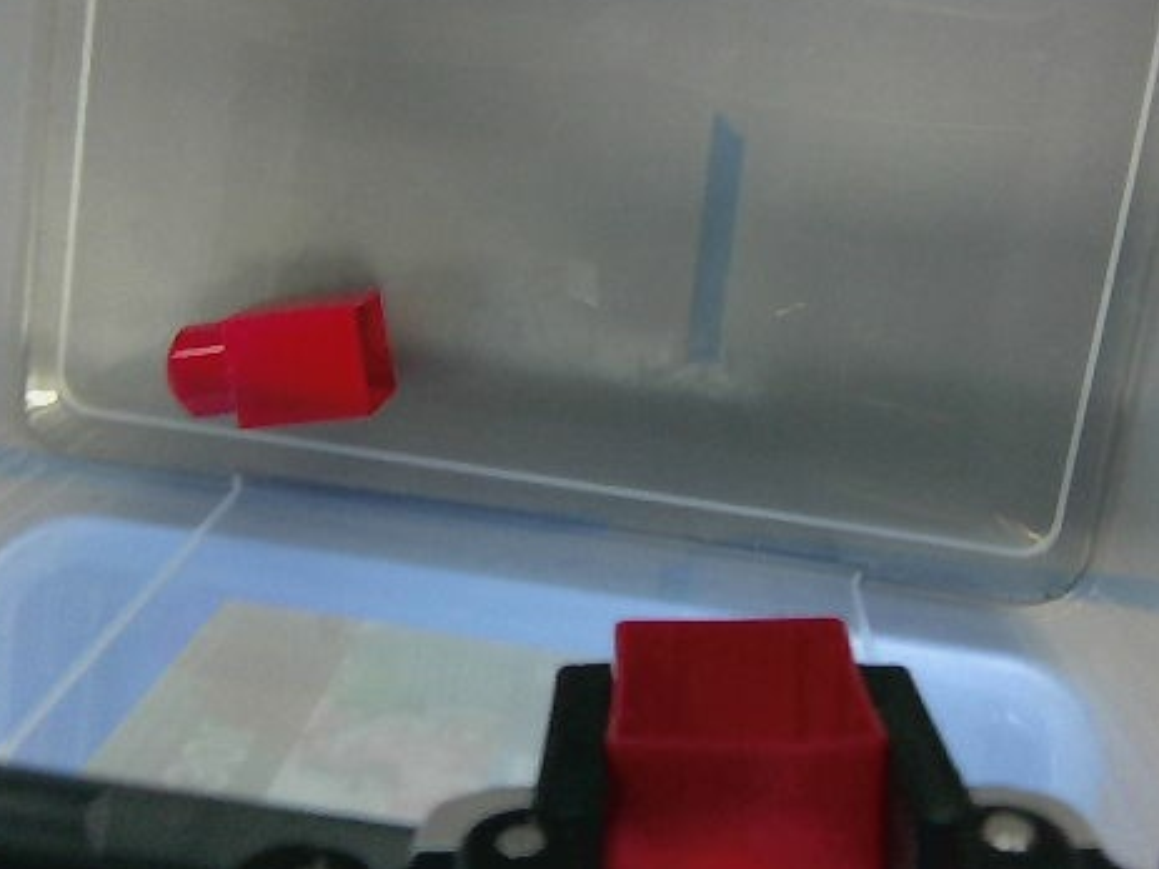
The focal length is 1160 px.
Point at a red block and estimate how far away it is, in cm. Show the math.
Position in the image: (289, 364)
Edges: (172, 385), (389, 349)
Apparent size = √((389 - 172)² + (385 - 349)²) = 220 px
True size ≈ 5.9 cm
Depth = focal length · true size / apparent size = 1160 · 5.9 / 220 = 31.1 cm
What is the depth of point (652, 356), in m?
0.35
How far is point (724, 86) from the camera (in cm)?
33.6
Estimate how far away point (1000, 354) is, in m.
0.35
